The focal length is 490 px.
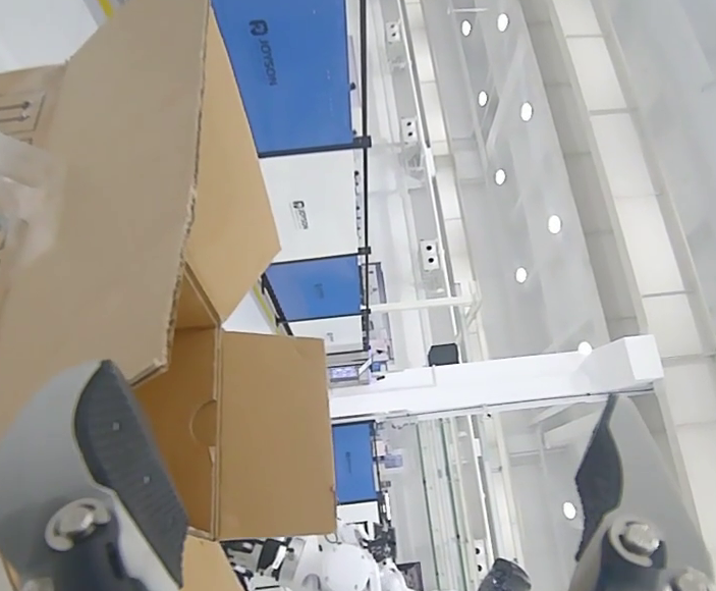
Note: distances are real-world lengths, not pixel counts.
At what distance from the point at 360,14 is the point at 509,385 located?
13.087 ft

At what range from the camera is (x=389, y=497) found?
669.4 centimetres

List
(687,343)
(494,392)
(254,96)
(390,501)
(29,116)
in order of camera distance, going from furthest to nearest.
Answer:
(390,501)
(494,392)
(687,343)
(254,96)
(29,116)

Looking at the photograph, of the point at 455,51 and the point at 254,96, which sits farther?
the point at 455,51

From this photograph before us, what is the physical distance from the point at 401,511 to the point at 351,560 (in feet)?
21.368

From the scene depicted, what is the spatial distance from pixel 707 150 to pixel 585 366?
7.447ft

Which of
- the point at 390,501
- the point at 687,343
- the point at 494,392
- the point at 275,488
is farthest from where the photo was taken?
the point at 390,501

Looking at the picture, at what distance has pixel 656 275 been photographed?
4658 millimetres

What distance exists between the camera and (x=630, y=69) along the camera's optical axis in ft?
17.095

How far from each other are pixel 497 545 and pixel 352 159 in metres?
5.199

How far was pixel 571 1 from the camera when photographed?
5679mm

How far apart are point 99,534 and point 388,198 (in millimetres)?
7146

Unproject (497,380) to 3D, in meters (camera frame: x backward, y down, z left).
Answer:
(-5.356, 0.945, -1.570)

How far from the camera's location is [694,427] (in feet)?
13.697

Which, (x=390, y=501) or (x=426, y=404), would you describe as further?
(x=390, y=501)

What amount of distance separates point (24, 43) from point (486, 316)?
5.964 metres

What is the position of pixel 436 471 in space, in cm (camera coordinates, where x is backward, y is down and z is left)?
(-665.0, 249.1, -113.1)

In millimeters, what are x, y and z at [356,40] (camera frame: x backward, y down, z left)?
(-2707, -1308, 5)

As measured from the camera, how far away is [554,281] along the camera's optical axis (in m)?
5.822

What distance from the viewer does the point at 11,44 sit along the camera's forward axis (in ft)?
5.035

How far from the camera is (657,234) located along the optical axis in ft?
15.721

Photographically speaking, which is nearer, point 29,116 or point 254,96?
point 29,116

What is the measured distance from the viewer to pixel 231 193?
0.469 meters
